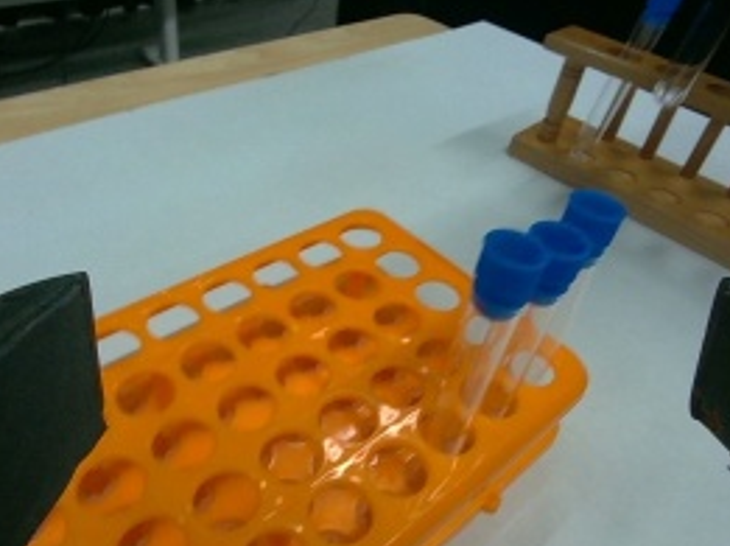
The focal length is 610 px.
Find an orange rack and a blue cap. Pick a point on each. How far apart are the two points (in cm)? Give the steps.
Orange rack: at (261, 494), depth ≈ 16.9 cm
Blue cap: at (513, 256), depth ≈ 15.0 cm
Difference across the image ≈ 9.2 cm
Depth difference = 16.9 − 15.0 = 1.9 cm
Total distance = √(difference across the image² + depth difference²) = √(9.2² + 1.9²) = 9.4 cm
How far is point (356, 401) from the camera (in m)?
0.199
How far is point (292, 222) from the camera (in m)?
0.345
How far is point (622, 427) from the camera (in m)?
0.261
